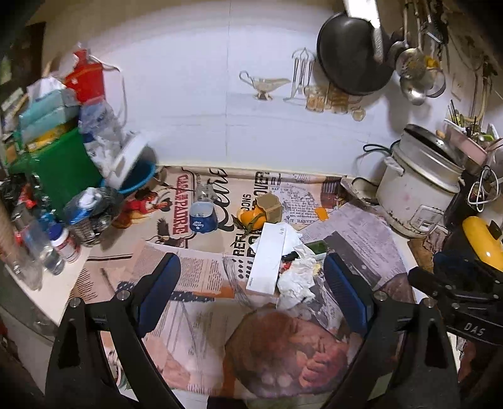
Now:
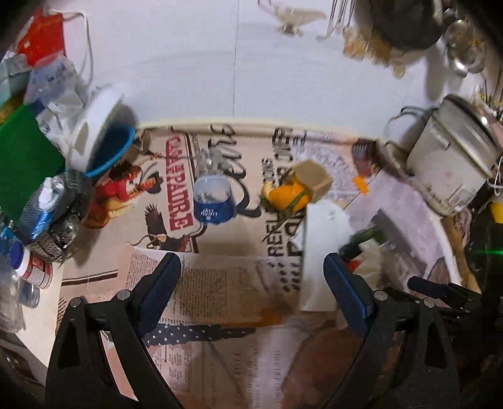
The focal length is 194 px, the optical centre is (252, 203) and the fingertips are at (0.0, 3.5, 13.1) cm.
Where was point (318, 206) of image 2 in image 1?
[272, 224]
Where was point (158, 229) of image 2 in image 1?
[164, 232]
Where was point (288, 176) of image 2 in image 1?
[255, 204]
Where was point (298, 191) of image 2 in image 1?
[257, 213]
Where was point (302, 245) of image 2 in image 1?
[256, 250]
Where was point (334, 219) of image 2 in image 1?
[284, 234]
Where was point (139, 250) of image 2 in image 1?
[150, 244]
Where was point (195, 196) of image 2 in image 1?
[190, 213]
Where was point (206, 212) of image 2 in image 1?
[196, 223]
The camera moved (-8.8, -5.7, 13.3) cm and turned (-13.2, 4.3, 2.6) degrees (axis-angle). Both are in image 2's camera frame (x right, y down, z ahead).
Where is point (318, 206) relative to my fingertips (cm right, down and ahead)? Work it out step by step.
In image 1: (272, 224)
Lens distortion: small
Without the rotation = (272, 224) rotated by (13.2, -4.3, -2.6) degrees = (257, 179)
Shift in x = 257 - 318 = -61 px
Pixels from centre = 257 - 252 = 5 px
Depth = (focal length * move right - pixels from centre * move ahead) / shift = (194 * (-8.8) - 5 * 13.3) / (-61) = (-1707.2 - 66.5) / (-61) = -1773.7 / (-61) = 29.1 cm
Right of the camera: about 10.4 cm
Down from the camera: about 0.5 cm
From the fingertips = (right, down, depth) - fingertips = (10.4, 0.5, 29.1) - (0.0, 3.5, 13.1) = (10.4, -3.0, 16.0) cm
Is that point where the fingertips would close? no
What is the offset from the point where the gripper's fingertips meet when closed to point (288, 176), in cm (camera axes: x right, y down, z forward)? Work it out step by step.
In image 1: (255, 204)
Lens distortion: small
Without the rotation = (255, 204) rotated by (13.2, -4.3, -2.6) degrees = (239, 159)
Shift in x = 239 - 288 = -49 px
Pixels from centre = 239 - 252 = -13 px
Depth = (focal length * move right - pixels from centre * move ahead) / shift = (194 * (-8.8) - (-13) * 13.3) / (-49) = (-1707.2 - (-172.9)) / (-49) = -1534.3 / (-49) = 31.3 cm
Right of the camera: about 6.0 cm
Down from the camera: about -4.3 cm
From the fingertips = (right, down, depth) - fingertips = (6.0, -4.3, 31.3) - (0.0, 3.5, 13.1) = (6.0, -7.8, 18.2) cm
Is that point where the fingertips would close? no
